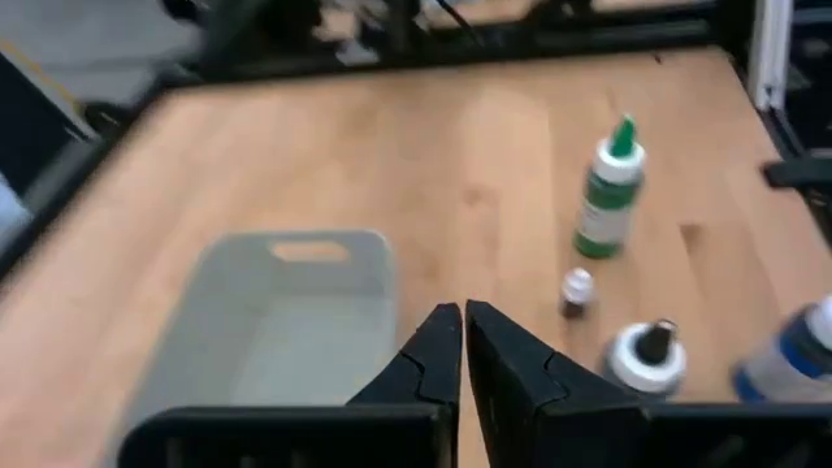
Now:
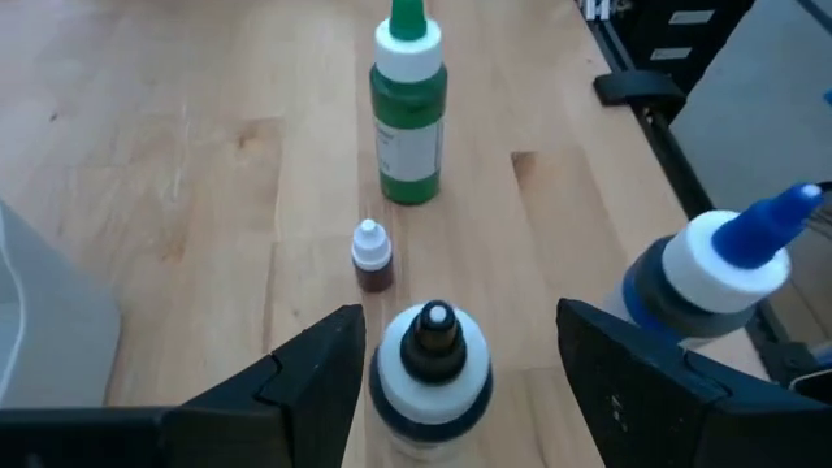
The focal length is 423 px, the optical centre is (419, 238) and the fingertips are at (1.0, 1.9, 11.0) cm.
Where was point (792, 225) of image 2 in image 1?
out of view
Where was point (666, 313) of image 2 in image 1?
[810, 358]
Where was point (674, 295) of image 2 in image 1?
[821, 348]
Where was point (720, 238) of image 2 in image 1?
out of view
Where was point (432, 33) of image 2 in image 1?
[637, 151]
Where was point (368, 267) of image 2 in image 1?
[577, 301]
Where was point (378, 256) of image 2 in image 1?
[583, 294]
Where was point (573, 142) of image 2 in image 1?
[738, 217]
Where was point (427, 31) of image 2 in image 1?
[633, 150]
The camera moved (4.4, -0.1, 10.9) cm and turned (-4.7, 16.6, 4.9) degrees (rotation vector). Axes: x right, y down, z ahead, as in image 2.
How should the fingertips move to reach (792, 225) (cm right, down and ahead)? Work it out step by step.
Match in image 1: out of view, so can't triangulate
Depth ≈ 9.9 cm
Right of the camera ≈ 8.9 cm
Down from the camera ≈ -0.3 cm
Offset = (right, down, depth) - fingertips = (8.9, -0.3, 9.9) - (1.0, 1.9, 11.0) = (7.9, -2.2, -1.1) cm
Would closing now pinch that exact spot? no
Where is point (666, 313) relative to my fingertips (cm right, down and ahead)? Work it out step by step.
Match in image 1: (810, 358)
Lens distortion: small, but the parallax is too slight for a reliable depth
Depth ≈ 12.7 cm
Right of the camera = (x - centre x) × depth / focal length = (666 - 419) × 12.7 / 423 = 7.4 cm
Down from the camera = (y - centre y) × depth / focal length = (313 - 238) × 12.7 / 423 = 2.3 cm
Offset = (right, down, depth) - fingertips = (7.4, 2.3, 12.7) - (1.0, 1.9, 11.0) = (6.4, 0.4, 1.7) cm
Would closing now pinch that exact spot? no
